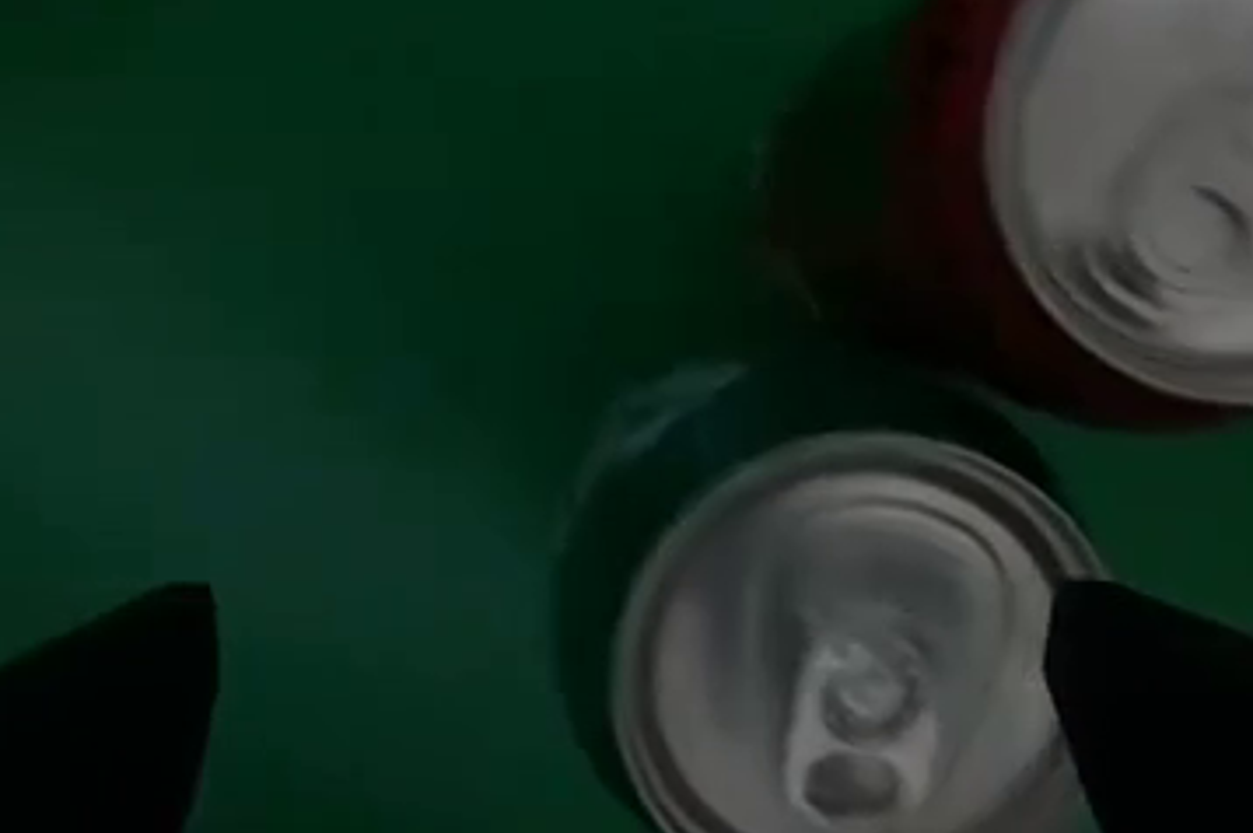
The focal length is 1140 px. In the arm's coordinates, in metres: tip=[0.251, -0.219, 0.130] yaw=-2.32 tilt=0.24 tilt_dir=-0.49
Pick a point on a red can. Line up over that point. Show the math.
Red can: pixel (1202, 211)
Spot straight below the gripper: (587, 436)
Gap right in the picture ≈ 0.062 m
Gap up in the picture ≈ 0.040 m
Picture right, in the arm's axes = (cos(yaw), sin(yaw)) = (cos(-2.32), sin(-2.32)) = (-0.681, -0.732)
Picture up, in the arm's axes = (-sin(yaw), cos(yaw)) = (0.732, -0.681)
Move = gap right × picture right + gap up × picture up = 0.062 × (-0.681, -0.732) + 0.040 × (0.732, -0.681) = (-0.013, -0.073) m
Target = tip + move = (0.251, -0.219) + (-0.013, -0.073) = (0.238, -0.292) m
Distance to move = √((-0.013)² + (-0.073)²) = 0.074 m
Lined up before moving (within 0.02 m)? 0.074 ≥ 0.02, so no
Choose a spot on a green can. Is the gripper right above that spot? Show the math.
Green can: pixel (820, 554)
Spot straight below the gripper: (587, 436)
Gap right in the picture ≈ 0.025 m
Gap up in the picture ≈ 0.003 m
Picture right, in the arm's axes = (cos(yaw), sin(yaw)) = (cos(-2.32), sin(-2.32)) = (-0.681, -0.732)
Picture up, in the arm's axes = (-sin(yaw), cos(yaw)) = (0.732, -0.681)
Move = gap right × picture right + gap up × picture up = 0.025 × (-0.681, -0.732) + 0.003 × (0.732, -0.681) = (-0.015, -0.020) m
Target = tip + move = (0.251, -0.219) + (-0.015, -0.020) = (0.236, -0.239) m
Distance to move = √((-0.015)² + (-0.020)²) = 0.025 m
Lined up (within 0.02 m)? 0.025 ≥ 0.02, so no
